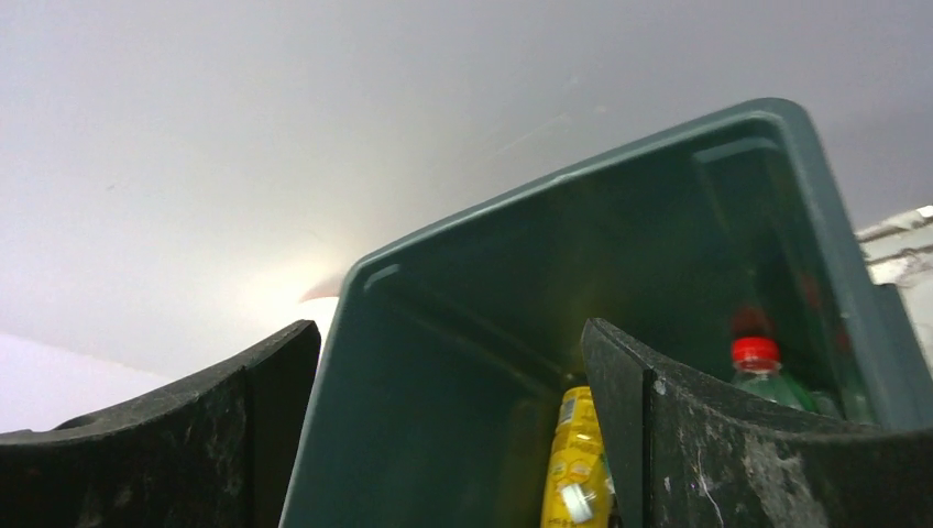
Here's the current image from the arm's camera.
Seen through the front of a slide of this image, which side holds the bin at 681,235, right or left?
=> right
Which way, right or left, should the robot turn its wrist to bring the bin at 681,235 to the middle of the picture?
=> right
